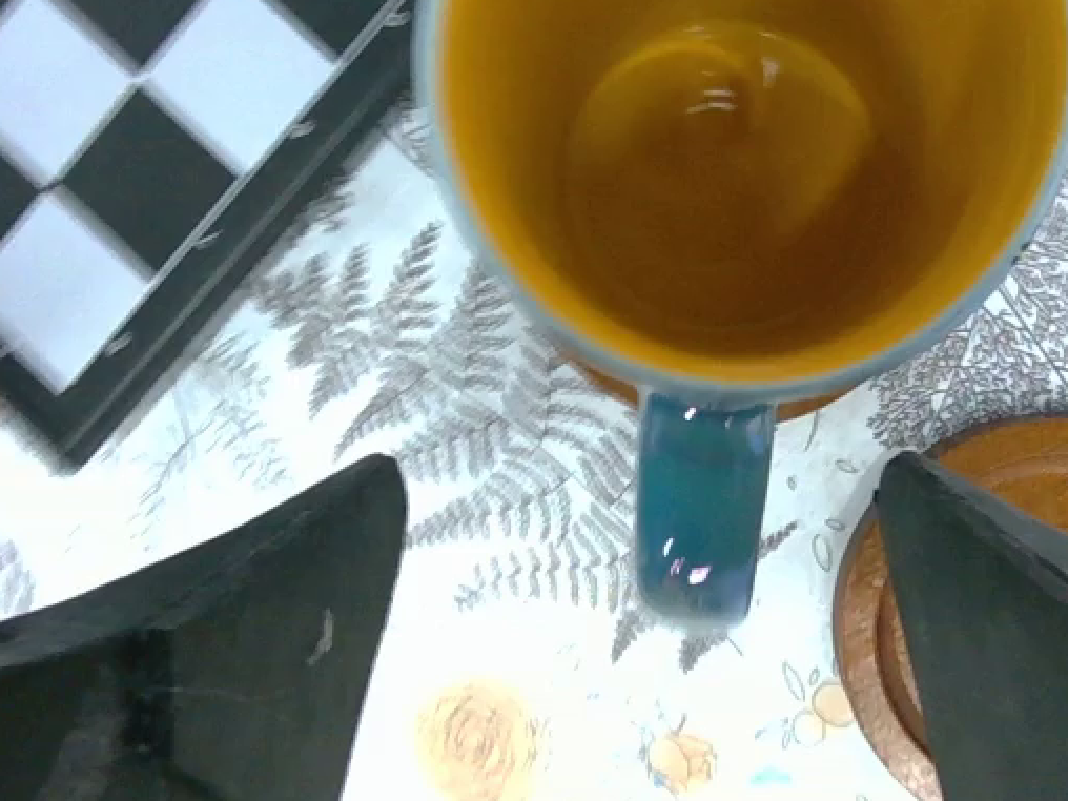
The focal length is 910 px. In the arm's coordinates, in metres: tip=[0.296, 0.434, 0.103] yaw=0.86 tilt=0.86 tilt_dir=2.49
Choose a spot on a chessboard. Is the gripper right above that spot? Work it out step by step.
Chessboard: pixel (76, 34)
Spot straight below the gripper: (640, 473)
Gap right in the picture ≈ -0.144 m
Gap up in the picture ≈ 0.097 m
Picture right, in the arm's axes = (cos(yaw), sin(yaw)) = (cos(0.86), sin(0.86)) = (0.652, 0.758)
Picture up, in the arm's axes = (-sin(yaw), cos(yaw)) = (-0.758, 0.652)
Move = gap right × picture right + gap up × picture up = -0.144 × (0.652, 0.758) + 0.097 × (-0.758, 0.652) = (-0.167, -0.046) m
Target = tip + move = (0.296, 0.434) + (-0.167, -0.046) = (0.129, 0.388) m
Length of the move = √((-0.167)² + (-0.046)²) = 0.173 m
Lined up (within 0.02 m)? 0.173 ≥ 0.02, so no
